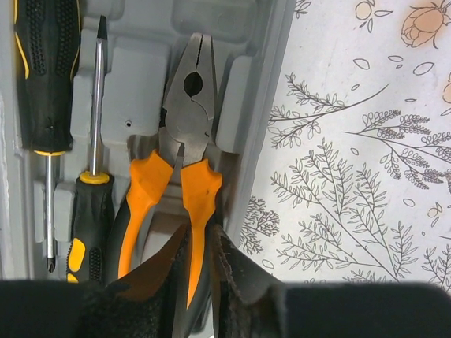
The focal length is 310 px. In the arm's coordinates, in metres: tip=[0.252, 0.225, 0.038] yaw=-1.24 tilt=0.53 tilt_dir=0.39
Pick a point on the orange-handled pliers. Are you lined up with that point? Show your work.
Orange-handled pliers: at (191, 90)
Where the gripper would land: (200, 226)
Error right in the image: about -0.004 m
Error up in the image: about 0.064 m
Image right, in the arm's axes = (cos(yaw), sin(yaw)) = (cos(-1.24), sin(-1.24)) = (0.325, -0.946)
Image up, in the arm's axes = (-sin(yaw), cos(yaw)) = (0.946, 0.325)
Move = error right * image right + error up * image up = -0.004 * (0.325, -0.946) + 0.064 * (0.946, 0.325) = (0.059, 0.025) m
New position = tip + move = (0.252, 0.225) + (0.059, 0.025) = (0.311, 0.250) m
Length of the move = sqrt(0.059^2 + 0.025^2) = 0.064 m
Lined up (within 0.02 m)? 0.064 >= 0.02, so no
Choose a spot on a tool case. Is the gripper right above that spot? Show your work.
Tool case: at (1, 175)
Where the gripper would land: (200, 226)
Error right in the image: about -0.100 m
Error up in the image: about 0.025 m
Image right, in the arm's axes = (cos(yaw), sin(yaw)) = (cos(-1.24), sin(-1.24)) = (0.325, -0.946)
Image up, in the arm's axes = (-sin(yaw), cos(yaw)) = (0.946, 0.325)
Move = error right * image right + error up * image up = -0.100 * (0.325, -0.946) + 0.025 * (0.946, 0.325) = (-0.009, 0.103) m
New position = tip + move = (0.252, 0.225) + (-0.009, 0.103) = (0.243, 0.328) m
Length of the move = sqrt((-0.009)^2 + 0.103^2) = 0.103 m
Lined up (within 0.02 m)? 0.103 >= 0.02, so no
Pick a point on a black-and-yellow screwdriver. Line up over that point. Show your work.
Black-and-yellow screwdriver: at (46, 24)
Where the gripper would land: (200, 226)
Error right in the image: about -0.062 m
Error up in the image: about 0.091 m
Image right, in the arm's axes = (cos(yaw), sin(yaw)) = (cos(-1.24), sin(-1.24)) = (0.325, -0.946)
Image up, in the arm's axes = (-sin(yaw), cos(yaw)) = (0.946, 0.325)
Move = error right * image right + error up * image up = -0.062 * (0.325, -0.946) + 0.091 * (0.946, 0.325) = (0.066, 0.088) m
New position = tip + move = (0.252, 0.225) + (0.066, 0.088) = (0.318, 0.313) m
Length of the move = sqrt(0.066^2 + 0.088^2) = 0.110 m
Already lined up (within 0.02 m)? 0.110 >= 0.02, so no
